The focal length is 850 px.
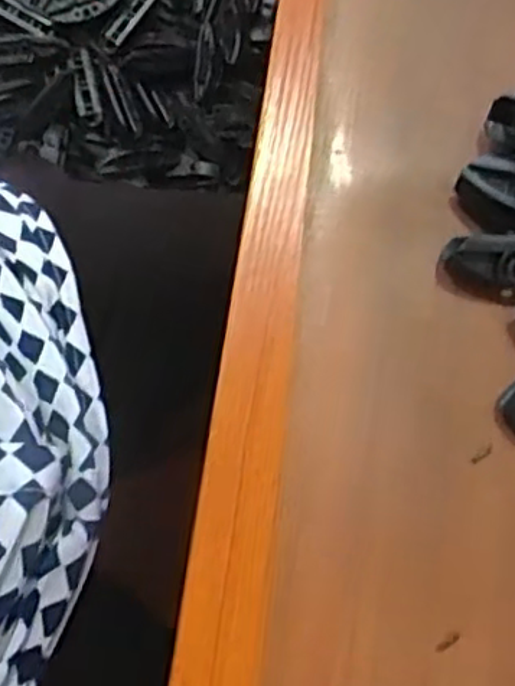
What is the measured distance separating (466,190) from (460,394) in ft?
0.273

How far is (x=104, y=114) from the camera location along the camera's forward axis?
0.728 metres

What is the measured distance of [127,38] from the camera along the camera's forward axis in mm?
729

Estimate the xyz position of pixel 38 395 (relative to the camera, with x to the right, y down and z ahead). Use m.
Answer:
(-0.105, 0.024, 0.409)

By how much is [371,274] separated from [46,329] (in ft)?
0.546

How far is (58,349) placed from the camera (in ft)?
1.381

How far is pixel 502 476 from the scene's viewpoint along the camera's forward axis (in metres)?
0.345

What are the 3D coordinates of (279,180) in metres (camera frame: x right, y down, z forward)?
(0.009, -0.069, 0.357)

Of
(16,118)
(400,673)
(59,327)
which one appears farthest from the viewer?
(16,118)

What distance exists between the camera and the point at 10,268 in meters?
0.422

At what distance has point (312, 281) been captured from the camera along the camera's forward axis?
35.6 cm

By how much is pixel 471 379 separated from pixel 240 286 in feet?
0.334

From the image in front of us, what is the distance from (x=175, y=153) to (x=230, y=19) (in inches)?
5.41

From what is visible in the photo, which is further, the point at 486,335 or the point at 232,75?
the point at 232,75

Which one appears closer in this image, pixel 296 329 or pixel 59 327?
pixel 296 329

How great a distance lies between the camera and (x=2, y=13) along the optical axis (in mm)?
705

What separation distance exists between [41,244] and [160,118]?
0.317m

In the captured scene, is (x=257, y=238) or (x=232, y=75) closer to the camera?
(x=257, y=238)

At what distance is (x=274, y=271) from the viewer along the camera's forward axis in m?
0.354

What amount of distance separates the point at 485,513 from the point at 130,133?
49.2 cm

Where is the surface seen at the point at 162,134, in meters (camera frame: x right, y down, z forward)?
(-0.082, -0.181, 0.722)

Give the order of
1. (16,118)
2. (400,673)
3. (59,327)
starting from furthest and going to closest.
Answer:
(16,118) > (59,327) > (400,673)

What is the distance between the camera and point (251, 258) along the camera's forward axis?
1.160ft
